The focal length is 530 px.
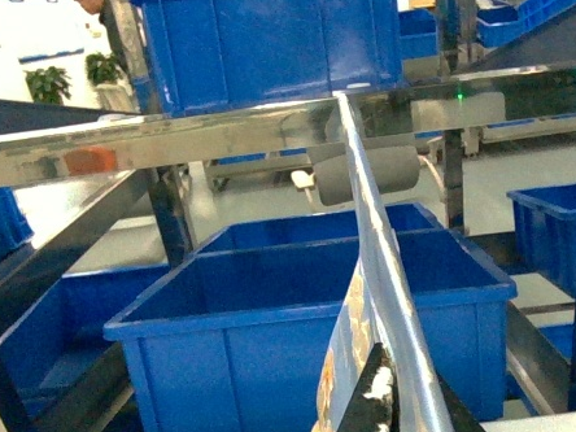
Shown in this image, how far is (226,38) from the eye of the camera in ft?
2.265

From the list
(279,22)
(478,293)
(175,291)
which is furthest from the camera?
(175,291)

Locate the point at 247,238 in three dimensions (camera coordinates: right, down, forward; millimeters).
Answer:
(-92, 52, 1236)

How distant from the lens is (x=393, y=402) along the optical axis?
8.4cm

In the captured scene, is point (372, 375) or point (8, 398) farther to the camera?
point (8, 398)

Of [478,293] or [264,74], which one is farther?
[264,74]

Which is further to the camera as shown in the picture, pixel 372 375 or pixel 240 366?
pixel 240 366

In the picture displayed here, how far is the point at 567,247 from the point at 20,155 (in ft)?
2.782

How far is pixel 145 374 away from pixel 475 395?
387mm

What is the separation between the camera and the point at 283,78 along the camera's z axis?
69.5 centimetres

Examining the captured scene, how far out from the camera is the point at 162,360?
2.021ft

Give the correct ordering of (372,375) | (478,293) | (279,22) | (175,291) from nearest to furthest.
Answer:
(372,375)
(478,293)
(279,22)
(175,291)

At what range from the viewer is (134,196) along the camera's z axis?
111.2 centimetres

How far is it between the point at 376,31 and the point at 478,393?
18.42 inches

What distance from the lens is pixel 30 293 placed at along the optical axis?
76.3 cm

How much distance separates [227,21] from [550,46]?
39.2cm

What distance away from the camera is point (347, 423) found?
0.241ft

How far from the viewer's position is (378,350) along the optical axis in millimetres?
87

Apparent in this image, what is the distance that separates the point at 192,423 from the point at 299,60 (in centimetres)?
47.3

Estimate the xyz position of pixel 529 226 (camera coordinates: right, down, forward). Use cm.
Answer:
(51.1, 2.1, 105.3)

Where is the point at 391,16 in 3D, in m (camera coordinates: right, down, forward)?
(0.133, -0.256, 0.668)

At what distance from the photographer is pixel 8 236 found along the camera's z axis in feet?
2.723

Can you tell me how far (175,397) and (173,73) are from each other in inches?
16.23
